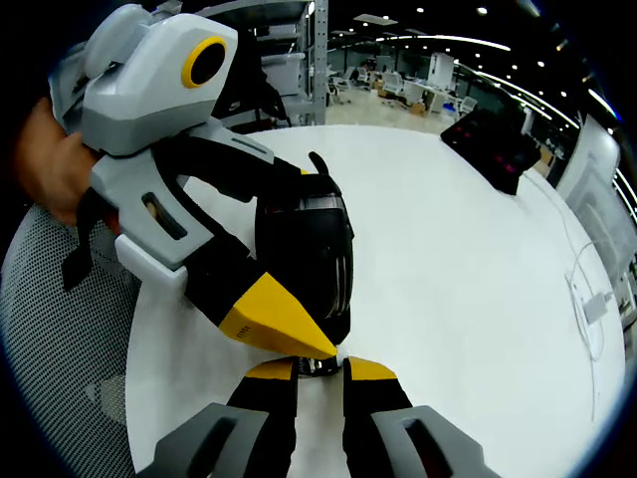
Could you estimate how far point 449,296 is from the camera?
0.492 ft

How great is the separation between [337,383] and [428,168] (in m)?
0.293

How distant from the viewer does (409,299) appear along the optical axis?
150mm

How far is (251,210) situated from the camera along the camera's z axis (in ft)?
0.715

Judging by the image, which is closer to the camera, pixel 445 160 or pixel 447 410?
pixel 447 410

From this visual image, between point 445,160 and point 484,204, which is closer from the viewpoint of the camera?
point 484,204

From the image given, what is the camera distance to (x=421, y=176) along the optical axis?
0.249 meters

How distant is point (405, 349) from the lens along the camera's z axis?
0.128 meters

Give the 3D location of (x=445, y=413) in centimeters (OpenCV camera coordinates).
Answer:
(8.6, 11.2, 9.5)

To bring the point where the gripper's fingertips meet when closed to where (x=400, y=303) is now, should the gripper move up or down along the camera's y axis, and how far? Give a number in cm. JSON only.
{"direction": "up", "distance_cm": 2.4}

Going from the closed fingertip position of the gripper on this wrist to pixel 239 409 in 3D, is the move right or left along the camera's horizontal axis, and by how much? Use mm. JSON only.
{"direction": "left", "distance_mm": 32}

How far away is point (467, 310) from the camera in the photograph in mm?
141

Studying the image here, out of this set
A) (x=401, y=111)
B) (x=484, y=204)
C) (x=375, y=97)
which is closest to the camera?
(x=484, y=204)

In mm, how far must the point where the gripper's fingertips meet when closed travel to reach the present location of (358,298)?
46

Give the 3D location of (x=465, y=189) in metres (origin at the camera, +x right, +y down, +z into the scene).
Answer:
(0.204, -0.089, 0.239)

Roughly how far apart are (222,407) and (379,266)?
0.148 m

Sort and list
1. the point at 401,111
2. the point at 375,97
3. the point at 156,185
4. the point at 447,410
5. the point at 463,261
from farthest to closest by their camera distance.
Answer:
1. the point at 375,97
2. the point at 401,111
3. the point at 463,261
4. the point at 447,410
5. the point at 156,185

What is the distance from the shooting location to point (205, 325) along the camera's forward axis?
0.452 feet

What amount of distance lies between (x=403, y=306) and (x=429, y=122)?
345.1 cm

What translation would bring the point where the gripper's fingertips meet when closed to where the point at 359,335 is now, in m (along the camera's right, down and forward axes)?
(0.022, -0.005, 0.011)

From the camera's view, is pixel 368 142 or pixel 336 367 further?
pixel 368 142

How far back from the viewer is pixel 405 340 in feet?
0.434

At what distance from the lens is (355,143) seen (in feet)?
1.046

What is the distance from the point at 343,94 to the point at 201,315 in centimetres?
429.3

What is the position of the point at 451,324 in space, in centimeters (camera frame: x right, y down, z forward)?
(10.1, 5.6, 13.6)

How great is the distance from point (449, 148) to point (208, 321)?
45.8cm

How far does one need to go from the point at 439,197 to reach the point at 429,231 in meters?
0.067
